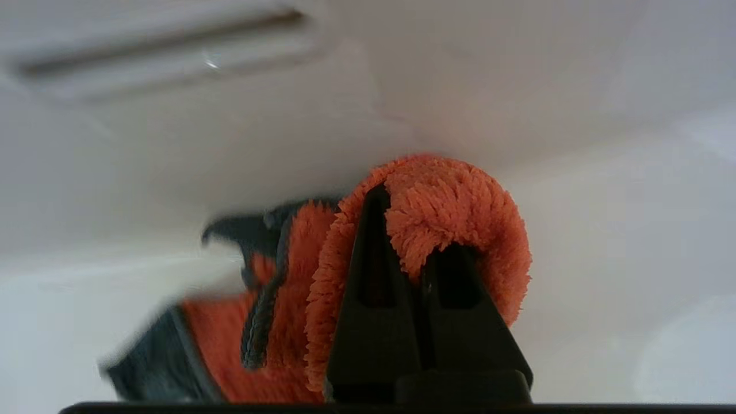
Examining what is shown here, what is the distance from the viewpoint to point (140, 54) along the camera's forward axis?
0.094 meters

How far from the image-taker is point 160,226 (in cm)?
16.1

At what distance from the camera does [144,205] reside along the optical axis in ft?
0.493

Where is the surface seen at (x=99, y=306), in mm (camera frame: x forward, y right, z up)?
(166, -121, -43)

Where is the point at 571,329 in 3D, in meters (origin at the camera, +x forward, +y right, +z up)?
(0.158, 0.088, -0.050)

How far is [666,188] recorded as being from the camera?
0.505 ft

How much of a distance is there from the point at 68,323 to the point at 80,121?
106 mm

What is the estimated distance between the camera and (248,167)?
0.142 m

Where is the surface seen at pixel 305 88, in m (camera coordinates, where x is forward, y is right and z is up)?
(0.113, -0.019, 0.037)

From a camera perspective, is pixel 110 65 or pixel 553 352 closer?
pixel 110 65

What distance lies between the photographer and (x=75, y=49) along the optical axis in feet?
0.300

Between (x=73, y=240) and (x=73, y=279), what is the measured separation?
19 millimetres

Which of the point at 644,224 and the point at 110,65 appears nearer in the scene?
the point at 110,65

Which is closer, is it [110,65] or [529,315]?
[110,65]

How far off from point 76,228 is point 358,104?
0.430ft

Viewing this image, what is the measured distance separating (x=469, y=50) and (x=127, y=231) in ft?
0.507

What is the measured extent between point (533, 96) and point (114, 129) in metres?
0.140

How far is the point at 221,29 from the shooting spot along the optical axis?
0.092m

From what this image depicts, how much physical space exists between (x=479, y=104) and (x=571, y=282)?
0.286 feet

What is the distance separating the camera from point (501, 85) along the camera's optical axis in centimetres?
12.6

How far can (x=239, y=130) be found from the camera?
0.124 m
